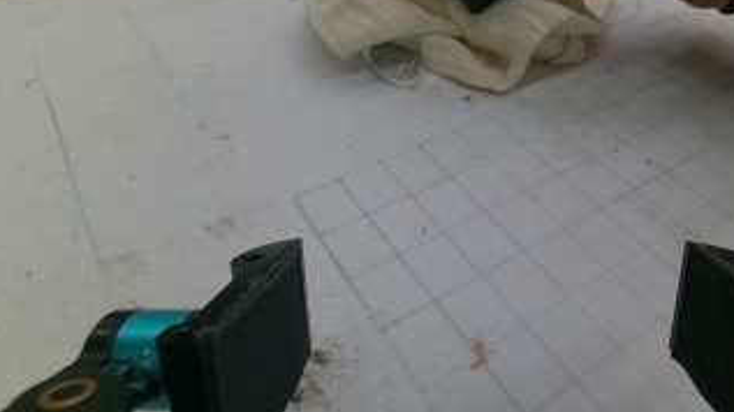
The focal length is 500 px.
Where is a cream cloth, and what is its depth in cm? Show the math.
Pixel: (376, 5)
Opposite edges: (316, 28), (600, 28)
Span in the image = 600 - 316 = 284 px
Actual span ≈ 14.4 cm
Depth = focal length * actual span / span in the image = 500 * 14.4 / 284 = 25.4 cm
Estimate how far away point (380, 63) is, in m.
0.264
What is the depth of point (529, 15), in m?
0.238
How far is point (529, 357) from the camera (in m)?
0.156
